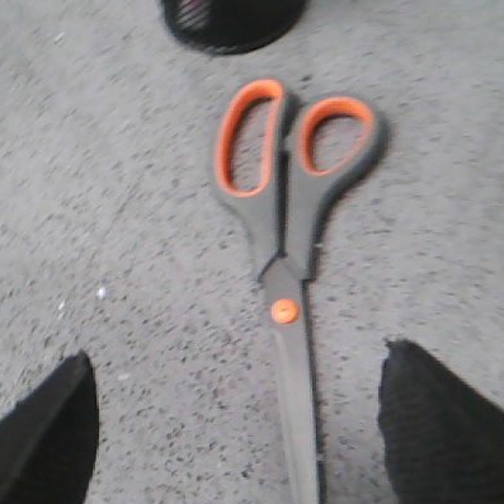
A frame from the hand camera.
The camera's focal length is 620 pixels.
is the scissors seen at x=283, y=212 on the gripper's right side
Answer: Yes
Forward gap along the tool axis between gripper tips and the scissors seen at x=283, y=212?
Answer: 15.1 cm
